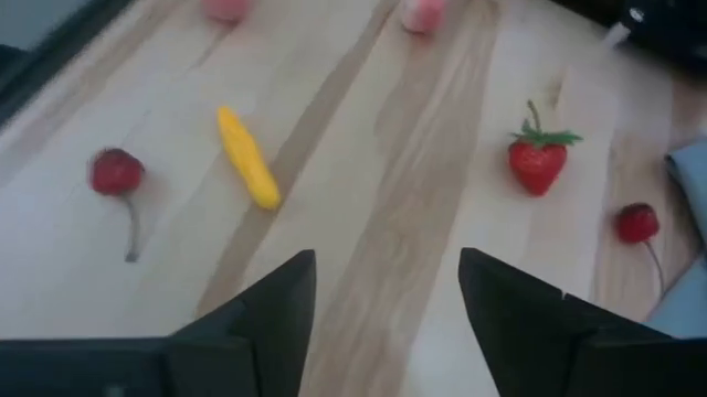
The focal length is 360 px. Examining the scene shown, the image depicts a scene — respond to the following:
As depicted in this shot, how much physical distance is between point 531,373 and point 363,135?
0.541ft

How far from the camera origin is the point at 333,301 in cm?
17.7

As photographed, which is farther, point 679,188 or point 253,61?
point 679,188

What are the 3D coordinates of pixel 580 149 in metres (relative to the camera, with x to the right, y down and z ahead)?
(0.154, -0.035, 0.242)

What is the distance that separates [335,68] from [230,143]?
0.284ft

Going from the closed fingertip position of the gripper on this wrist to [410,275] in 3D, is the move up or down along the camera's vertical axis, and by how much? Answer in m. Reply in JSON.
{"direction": "down", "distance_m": 0.021}

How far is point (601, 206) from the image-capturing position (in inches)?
8.93

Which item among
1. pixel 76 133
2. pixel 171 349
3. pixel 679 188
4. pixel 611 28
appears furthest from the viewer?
pixel 611 28

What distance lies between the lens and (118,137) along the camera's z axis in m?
0.187

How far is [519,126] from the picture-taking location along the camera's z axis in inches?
9.43

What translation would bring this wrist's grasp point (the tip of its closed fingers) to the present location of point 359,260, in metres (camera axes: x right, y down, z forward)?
(-0.008, 0.013, 0.077)

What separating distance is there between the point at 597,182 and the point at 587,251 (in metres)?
0.052

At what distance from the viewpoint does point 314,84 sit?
8.75 inches

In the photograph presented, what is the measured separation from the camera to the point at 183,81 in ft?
0.678

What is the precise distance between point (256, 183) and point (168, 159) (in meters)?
0.051

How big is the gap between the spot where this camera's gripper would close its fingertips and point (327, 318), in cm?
7.9

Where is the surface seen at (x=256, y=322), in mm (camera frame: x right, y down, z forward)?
(-17, 22, 63)

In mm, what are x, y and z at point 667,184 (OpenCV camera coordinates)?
(215, -11, 243)

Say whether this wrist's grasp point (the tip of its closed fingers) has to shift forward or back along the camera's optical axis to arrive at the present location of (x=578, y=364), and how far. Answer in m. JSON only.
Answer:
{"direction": "back", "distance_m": 0.051}

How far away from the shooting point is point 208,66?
8.38 inches

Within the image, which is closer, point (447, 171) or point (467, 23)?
point (447, 171)

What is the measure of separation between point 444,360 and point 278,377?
0.129 metres

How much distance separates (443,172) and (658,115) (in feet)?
0.621

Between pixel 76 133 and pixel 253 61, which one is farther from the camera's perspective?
pixel 253 61

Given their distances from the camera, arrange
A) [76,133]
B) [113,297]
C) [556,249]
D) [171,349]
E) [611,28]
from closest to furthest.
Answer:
[171,349] < [113,297] < [76,133] < [556,249] < [611,28]

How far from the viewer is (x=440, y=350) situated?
177 mm

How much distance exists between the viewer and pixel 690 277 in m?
0.217
